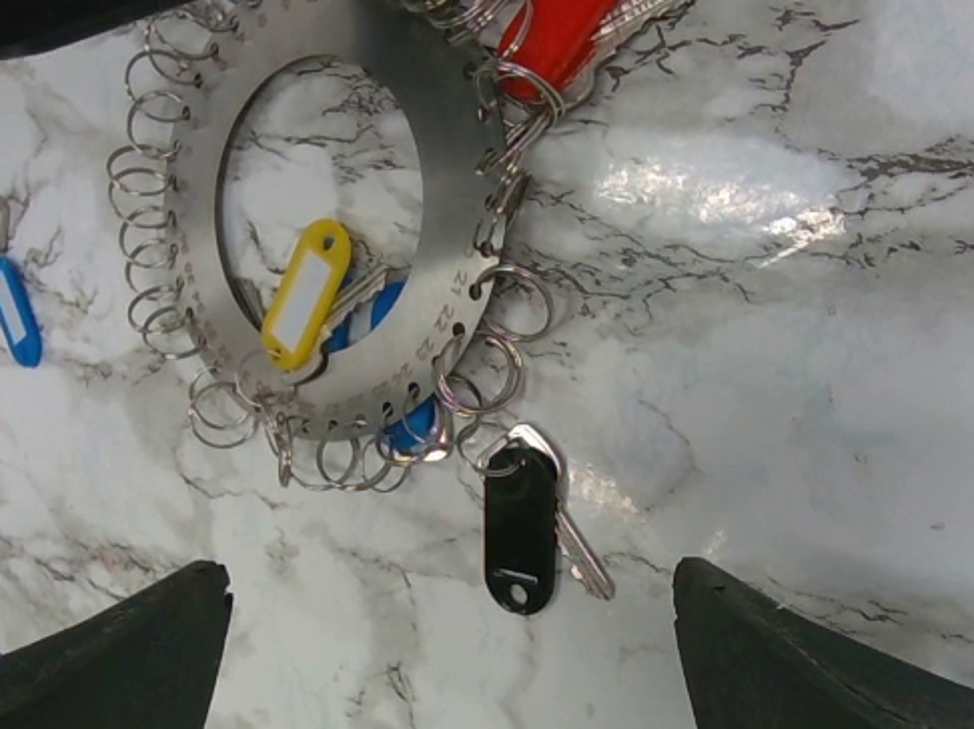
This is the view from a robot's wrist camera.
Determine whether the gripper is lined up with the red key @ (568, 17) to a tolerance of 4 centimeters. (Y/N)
N

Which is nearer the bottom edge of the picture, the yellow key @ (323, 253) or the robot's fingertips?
the robot's fingertips

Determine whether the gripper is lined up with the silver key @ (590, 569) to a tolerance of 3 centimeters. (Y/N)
N

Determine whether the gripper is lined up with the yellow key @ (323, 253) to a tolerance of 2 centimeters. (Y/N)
N

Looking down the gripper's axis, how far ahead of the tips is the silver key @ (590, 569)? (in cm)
3.6 centimeters

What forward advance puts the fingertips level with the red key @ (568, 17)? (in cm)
12.1 centimeters

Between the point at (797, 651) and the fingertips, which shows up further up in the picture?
the fingertips

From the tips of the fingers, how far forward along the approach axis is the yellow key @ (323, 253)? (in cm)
12.0 centimeters

